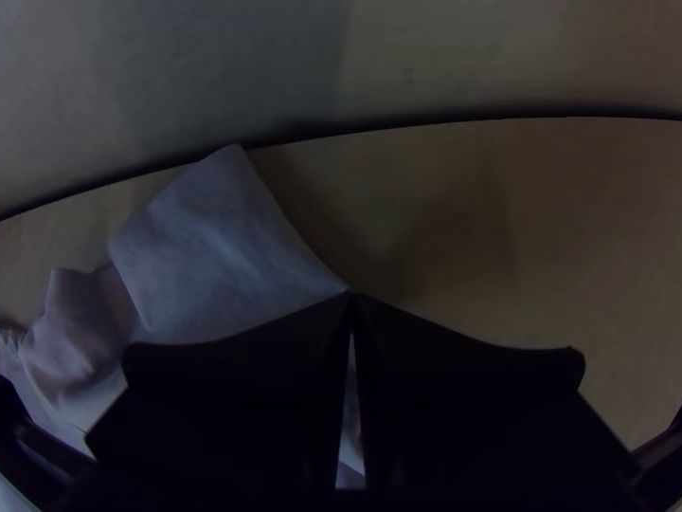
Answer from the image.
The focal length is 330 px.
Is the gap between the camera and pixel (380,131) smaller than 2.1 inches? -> no
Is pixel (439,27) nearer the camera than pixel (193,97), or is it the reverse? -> pixel (439,27)
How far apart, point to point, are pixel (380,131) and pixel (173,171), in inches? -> 4.0
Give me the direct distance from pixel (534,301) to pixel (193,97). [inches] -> 6.6
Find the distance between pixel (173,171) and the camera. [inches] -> 5.6
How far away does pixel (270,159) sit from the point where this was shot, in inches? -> 5.3
